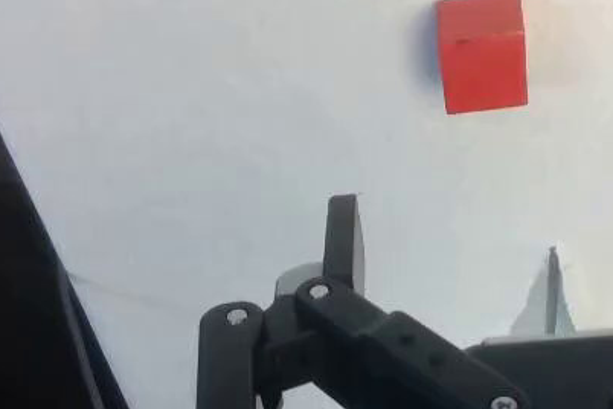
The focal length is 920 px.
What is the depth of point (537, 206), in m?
0.673
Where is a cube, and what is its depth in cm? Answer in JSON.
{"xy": [481, 48], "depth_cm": 52.4}
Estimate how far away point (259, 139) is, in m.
0.638
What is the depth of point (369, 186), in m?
0.665
